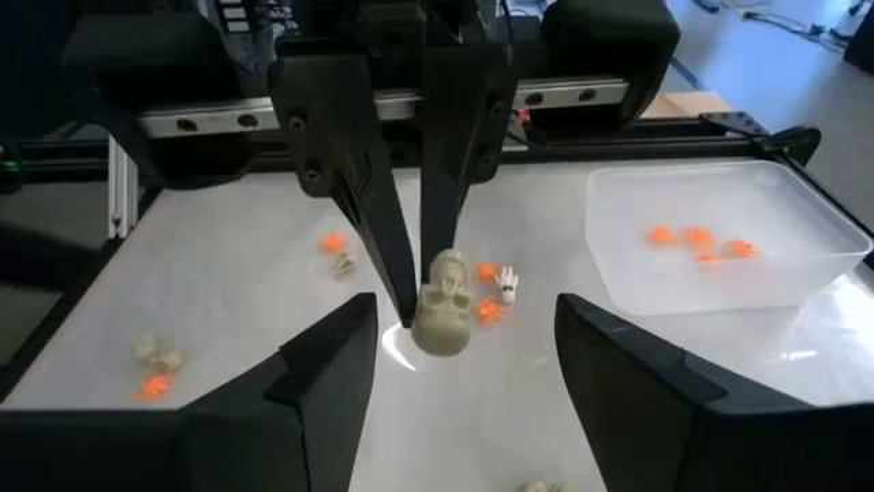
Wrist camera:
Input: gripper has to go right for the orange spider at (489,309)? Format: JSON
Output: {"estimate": true}
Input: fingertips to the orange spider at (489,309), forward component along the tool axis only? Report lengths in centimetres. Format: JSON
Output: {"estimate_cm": 23.5}
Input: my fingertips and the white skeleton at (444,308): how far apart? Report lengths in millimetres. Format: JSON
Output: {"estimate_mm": 10}
